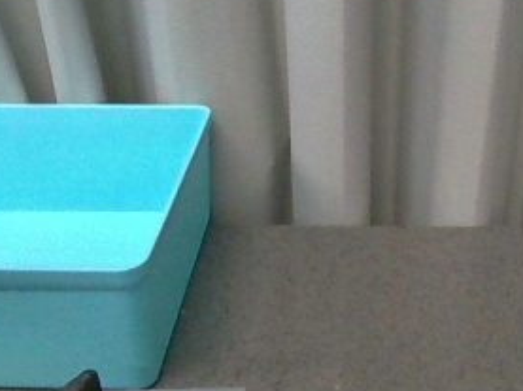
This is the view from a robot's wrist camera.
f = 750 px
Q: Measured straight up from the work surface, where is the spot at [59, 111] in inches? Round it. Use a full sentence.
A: Measured up from the work surface, the spot at [59, 111] is at 4 inches.
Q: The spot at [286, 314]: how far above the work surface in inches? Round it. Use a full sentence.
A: Measured up from the work surface, the spot at [286, 314] is at 0 inches.
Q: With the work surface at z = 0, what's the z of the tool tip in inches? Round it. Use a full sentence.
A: The tool tip's height over the work surface is 10 inches.
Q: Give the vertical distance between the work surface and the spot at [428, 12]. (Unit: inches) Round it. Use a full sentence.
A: The spot at [428, 12] is 7 inches above the work surface.
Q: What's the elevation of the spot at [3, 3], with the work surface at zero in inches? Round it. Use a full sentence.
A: The spot at [3, 3] is 7 inches above the work surface.
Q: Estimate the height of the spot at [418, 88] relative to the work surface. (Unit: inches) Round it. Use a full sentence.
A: The spot at [418, 88] is 4 inches above the work surface.
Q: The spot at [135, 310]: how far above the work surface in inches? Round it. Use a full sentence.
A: Relative to the work surface, the height of the spot at [135, 310] is 3 inches.
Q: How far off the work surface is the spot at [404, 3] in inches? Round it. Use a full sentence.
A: Relative to the work surface, the height of the spot at [404, 3] is 7 inches.
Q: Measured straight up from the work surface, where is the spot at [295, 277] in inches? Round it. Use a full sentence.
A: Measured up from the work surface, the spot at [295, 277] is at 0 inches.
